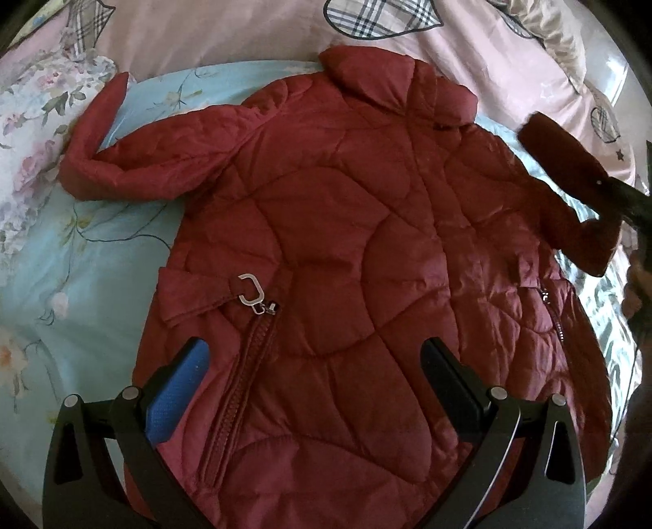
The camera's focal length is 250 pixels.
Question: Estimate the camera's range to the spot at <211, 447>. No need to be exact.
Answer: The depth is 11 cm.

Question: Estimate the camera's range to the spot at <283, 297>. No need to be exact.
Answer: The depth is 17 cm.

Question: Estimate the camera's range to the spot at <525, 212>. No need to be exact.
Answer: The depth is 23 cm.

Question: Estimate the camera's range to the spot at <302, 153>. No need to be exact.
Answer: The depth is 21 cm.

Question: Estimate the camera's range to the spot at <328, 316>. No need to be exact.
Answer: The depth is 16 cm.

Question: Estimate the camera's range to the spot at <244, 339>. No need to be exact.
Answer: The depth is 15 cm.

